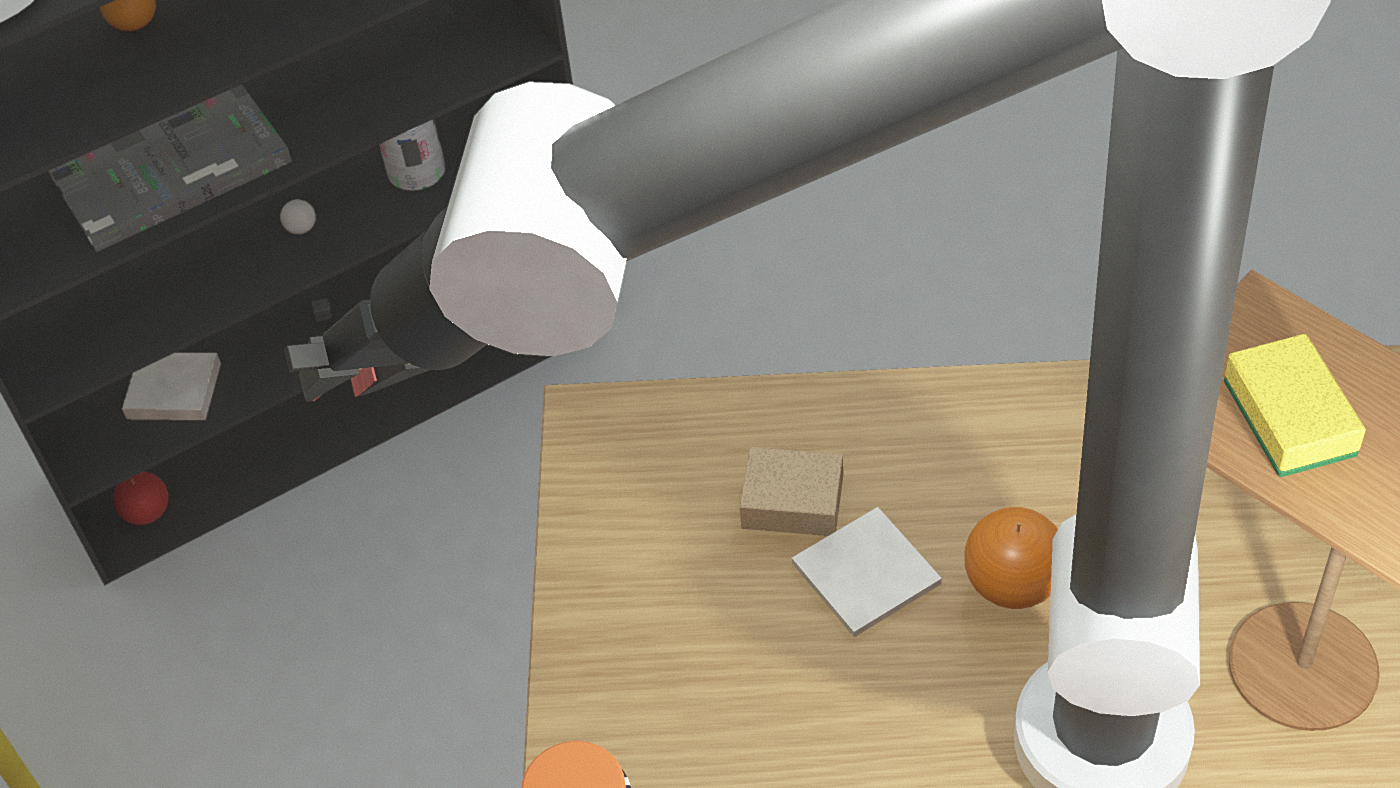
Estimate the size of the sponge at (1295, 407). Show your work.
Real span ≈ 9.3 cm
Edge pixels: (1260, 345), (1328, 464)
Span in pixels = √((1328 − 1260)² + (464 − 345)²) = 137 px
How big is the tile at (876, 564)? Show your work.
Real span ≈ 8.8 cm
Edge pixels: (821, 598), (910, 544)
Span in pixels = √((910 − 821)² + (598 − 544)²) = 104 px
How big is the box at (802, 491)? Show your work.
Real span ≈ 8.0 cm
Edge pixels: (743, 487), (840, 495)
Span in pixels = √((840 − 743)² + (495 − 487)²) = 97 px
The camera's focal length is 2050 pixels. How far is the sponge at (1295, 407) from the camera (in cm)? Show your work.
Depth = focal length × real span / span in pixels = 2050 × 9.3 / 137 = 139.2 cm
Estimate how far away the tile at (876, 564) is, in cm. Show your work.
Depth = focal length × real span / span in pixels = 2050 × 8.8 / 104 = 173.5 cm
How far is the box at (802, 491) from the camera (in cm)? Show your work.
Depth = focal length × real span / span in pixels = 2050 × 8.0 / 97 = 169.1 cm
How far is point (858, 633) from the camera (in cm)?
162.3
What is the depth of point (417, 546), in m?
2.68
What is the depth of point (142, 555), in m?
2.69
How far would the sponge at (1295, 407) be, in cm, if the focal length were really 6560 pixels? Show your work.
Depth = focal length × real span / span in pixels = 6560 × 9.3 / 137 = 445.3 cm
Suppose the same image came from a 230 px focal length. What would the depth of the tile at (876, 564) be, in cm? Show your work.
Depth = focal length × real span / span in pixels = 230 × 8.8 / 104 = 19.5 cm
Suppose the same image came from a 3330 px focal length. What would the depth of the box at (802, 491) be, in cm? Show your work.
Depth = focal length × real span / span in pixels = 3330 × 8.0 / 97 = 274.6 cm
